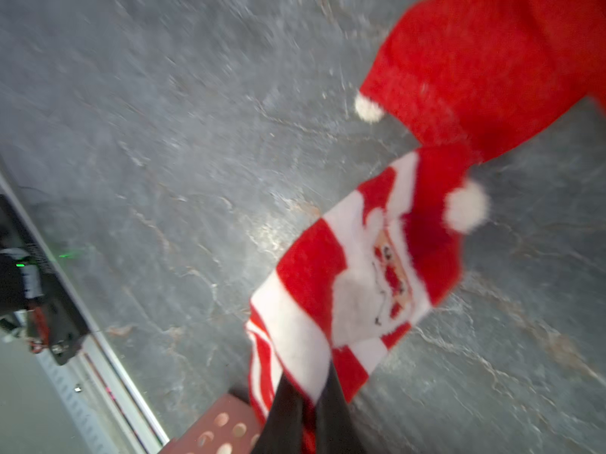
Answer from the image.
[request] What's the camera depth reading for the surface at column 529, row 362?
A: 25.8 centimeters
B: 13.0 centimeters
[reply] B
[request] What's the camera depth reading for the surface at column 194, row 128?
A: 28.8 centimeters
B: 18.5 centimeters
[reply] B
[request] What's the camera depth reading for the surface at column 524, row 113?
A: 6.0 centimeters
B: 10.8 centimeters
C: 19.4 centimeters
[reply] B
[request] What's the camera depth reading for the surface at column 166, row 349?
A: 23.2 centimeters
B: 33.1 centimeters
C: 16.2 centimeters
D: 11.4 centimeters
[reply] A
